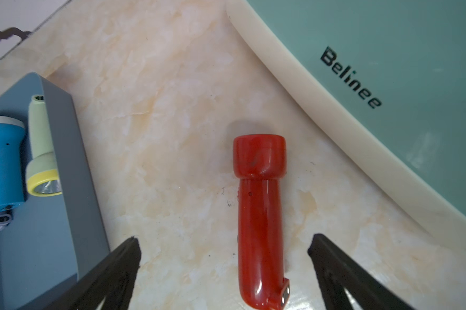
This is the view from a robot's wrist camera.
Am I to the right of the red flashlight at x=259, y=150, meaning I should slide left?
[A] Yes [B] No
[B]

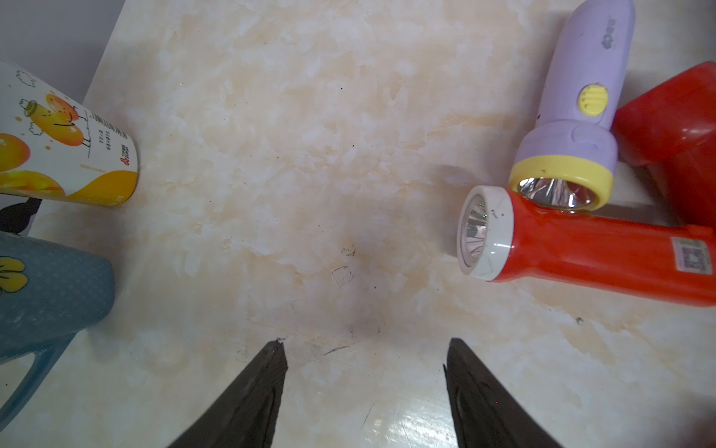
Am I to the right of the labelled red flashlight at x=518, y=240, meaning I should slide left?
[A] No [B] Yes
[A]

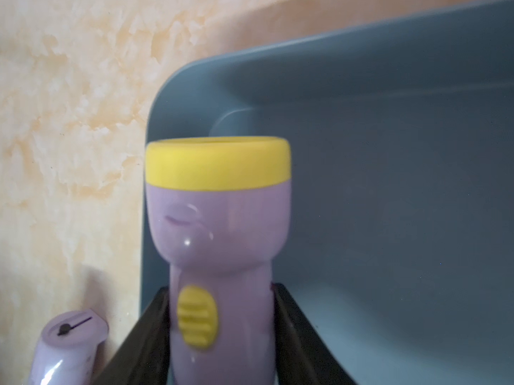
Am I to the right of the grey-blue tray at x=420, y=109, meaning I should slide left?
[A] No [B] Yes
[A]

